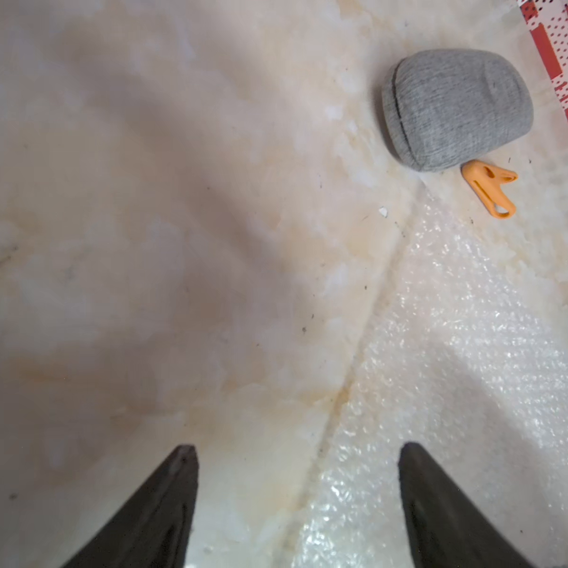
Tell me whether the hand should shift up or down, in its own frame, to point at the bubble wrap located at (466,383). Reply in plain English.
Move down.

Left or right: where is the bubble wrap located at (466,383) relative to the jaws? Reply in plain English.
For the bubble wrap located at (466,383), it's right.

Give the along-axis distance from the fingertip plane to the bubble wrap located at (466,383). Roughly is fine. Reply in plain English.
10 cm ahead.

